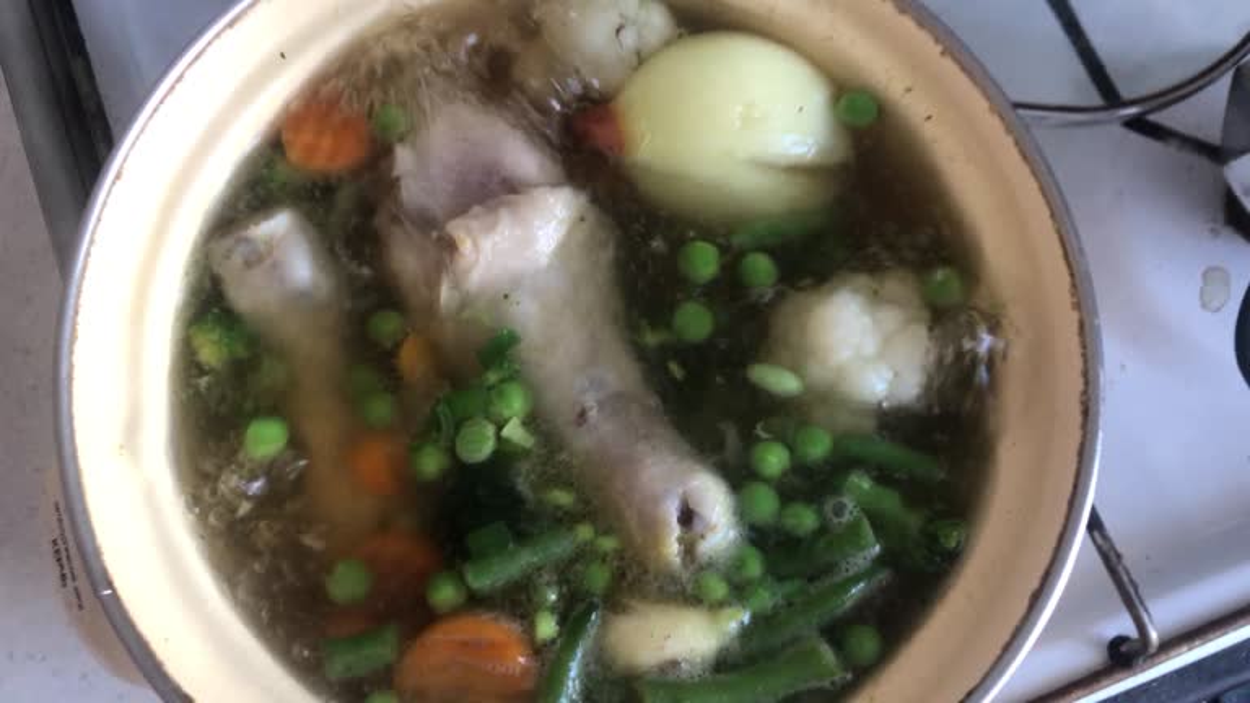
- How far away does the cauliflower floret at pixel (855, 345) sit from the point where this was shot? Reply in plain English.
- Along the camera's viewing axis, the cauliflower floret at pixel (855, 345) is 15.6 in out.
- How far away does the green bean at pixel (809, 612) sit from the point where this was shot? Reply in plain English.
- Along the camera's viewing axis, the green bean at pixel (809, 612) is 15.2 in out.
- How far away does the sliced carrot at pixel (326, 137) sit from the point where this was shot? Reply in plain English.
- Along the camera's viewing axis, the sliced carrot at pixel (326, 137) is 16.2 in out.
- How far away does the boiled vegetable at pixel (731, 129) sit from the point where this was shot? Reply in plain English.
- Along the camera's viewing axis, the boiled vegetable at pixel (731, 129) is 15.7 in out.
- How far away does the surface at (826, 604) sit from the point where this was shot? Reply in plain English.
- Along the camera's viewing axis, the surface at (826, 604) is 15.2 in out.
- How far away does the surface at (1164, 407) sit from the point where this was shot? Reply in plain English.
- Along the camera's viewing axis, the surface at (1164, 407) is 16.5 in out.
